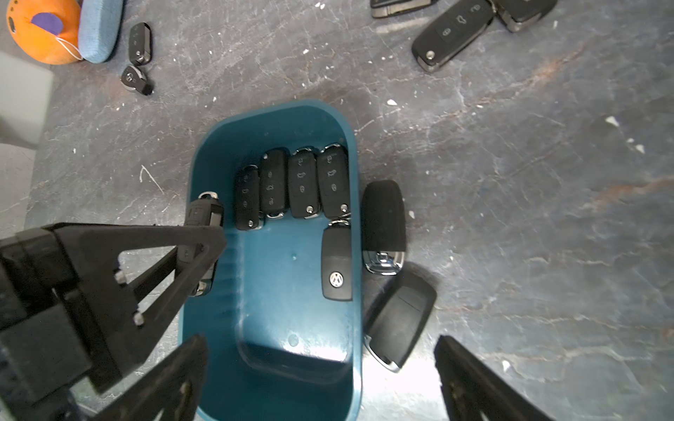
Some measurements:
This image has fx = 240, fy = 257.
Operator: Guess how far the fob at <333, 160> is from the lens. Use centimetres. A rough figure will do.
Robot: About 23 centimetres from the camera.
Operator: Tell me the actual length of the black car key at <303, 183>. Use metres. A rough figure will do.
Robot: That's around 0.07 metres.
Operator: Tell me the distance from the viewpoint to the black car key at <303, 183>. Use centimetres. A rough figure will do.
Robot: I'd say 24 centimetres.
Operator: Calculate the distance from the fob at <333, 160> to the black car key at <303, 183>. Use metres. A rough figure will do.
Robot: Close to 0.04 metres.
